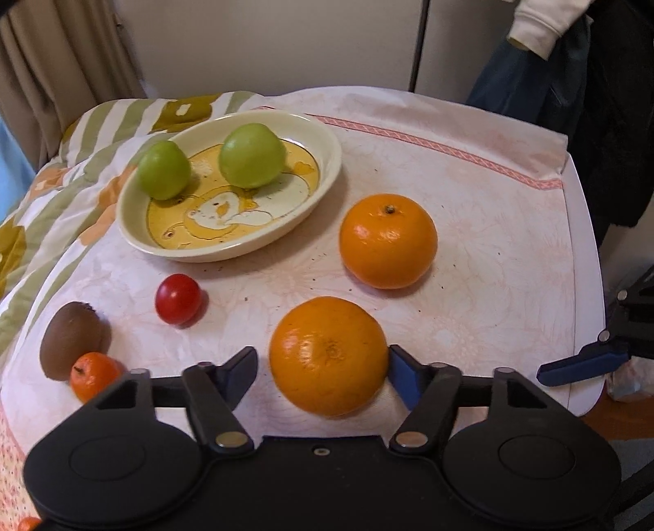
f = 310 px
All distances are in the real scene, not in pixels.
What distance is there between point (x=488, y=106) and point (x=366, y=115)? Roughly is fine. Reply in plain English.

Measured in 3D, the distance from point (x=488, y=106) to point (x=366, y=115) is 31 cm.

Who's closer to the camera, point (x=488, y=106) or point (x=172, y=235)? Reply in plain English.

The nearer to the camera, of point (x=488, y=106) and point (x=172, y=235), is point (x=172, y=235).

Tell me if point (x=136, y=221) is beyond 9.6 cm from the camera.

Yep.

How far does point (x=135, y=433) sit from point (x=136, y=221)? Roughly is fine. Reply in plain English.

distance from point (x=136, y=221) to point (x=135, y=433) is roughly 22 cm

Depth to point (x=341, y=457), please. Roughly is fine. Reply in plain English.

From the viewpoint of this photo, point (x=341, y=457) is 5 cm away.

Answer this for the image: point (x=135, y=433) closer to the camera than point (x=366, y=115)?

Yep.

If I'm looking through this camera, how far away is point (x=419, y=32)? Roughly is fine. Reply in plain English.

The z-distance from the camera to point (x=419, y=32) is 46 cm.

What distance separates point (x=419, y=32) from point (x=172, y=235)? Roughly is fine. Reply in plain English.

distance from point (x=419, y=32) to point (x=172, y=235) is roughly 64 cm

